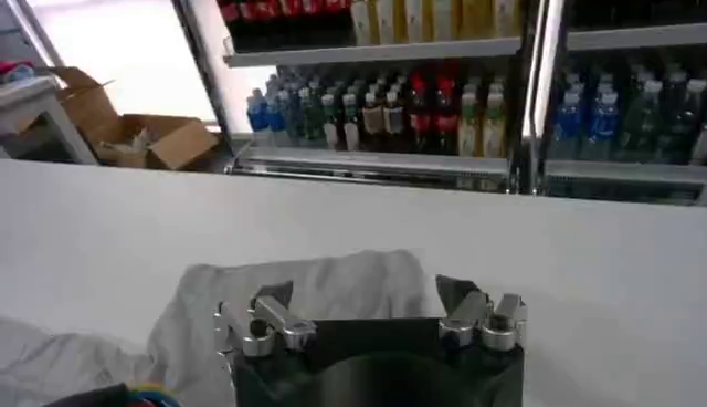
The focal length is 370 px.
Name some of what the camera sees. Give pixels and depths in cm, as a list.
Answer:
- sleeve (320, 290): 25.3 cm

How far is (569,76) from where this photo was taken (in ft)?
3.189

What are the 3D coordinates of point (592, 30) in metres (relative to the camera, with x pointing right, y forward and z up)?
(0.517, 0.796, 0.395)

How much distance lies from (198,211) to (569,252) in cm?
31.9

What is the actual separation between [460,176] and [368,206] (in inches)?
31.81

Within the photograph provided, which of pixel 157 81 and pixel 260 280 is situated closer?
pixel 260 280

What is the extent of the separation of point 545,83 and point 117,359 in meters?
0.906

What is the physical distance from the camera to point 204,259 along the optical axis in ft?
0.976

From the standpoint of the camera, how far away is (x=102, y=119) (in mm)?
2286

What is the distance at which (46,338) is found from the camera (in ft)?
0.834

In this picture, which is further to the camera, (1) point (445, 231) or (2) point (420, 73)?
(2) point (420, 73)

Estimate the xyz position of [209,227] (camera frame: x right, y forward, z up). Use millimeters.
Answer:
(-135, 332, -15)

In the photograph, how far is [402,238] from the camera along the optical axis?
28.2 cm

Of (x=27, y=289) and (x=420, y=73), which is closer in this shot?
(x=27, y=289)

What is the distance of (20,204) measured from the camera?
427 mm

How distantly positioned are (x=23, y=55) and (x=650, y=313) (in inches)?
129.72

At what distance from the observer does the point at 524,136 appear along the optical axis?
0.922m

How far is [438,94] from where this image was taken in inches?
39.96
